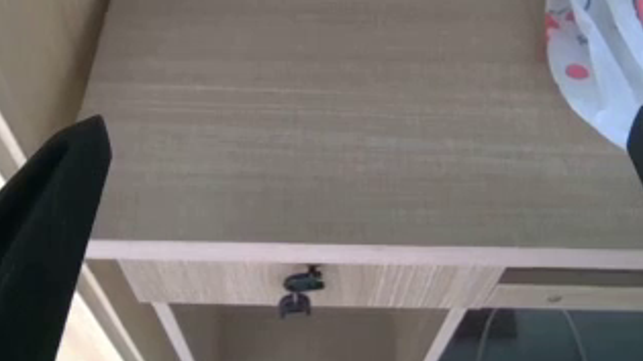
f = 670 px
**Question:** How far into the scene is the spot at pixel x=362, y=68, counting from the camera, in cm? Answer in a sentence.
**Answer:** The range from the camera to the spot at pixel x=362, y=68 is 51 cm.

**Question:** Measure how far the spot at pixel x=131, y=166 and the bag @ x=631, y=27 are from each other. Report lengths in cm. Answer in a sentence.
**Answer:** Measured point to point, the spot at pixel x=131, y=166 and the bag @ x=631, y=27 are 34 cm apart.

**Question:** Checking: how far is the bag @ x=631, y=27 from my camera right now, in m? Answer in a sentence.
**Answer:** The distance between the lens and the bag @ x=631, y=27 is 0.44 m.

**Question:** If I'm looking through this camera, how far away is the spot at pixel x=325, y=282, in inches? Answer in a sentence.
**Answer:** Relative to the camera, the spot at pixel x=325, y=282 sits at a depth of 19 in.

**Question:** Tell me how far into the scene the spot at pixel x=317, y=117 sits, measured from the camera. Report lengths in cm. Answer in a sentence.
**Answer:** The z-distance from the camera to the spot at pixel x=317, y=117 is 48 cm.

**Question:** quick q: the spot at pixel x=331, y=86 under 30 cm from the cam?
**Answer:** No

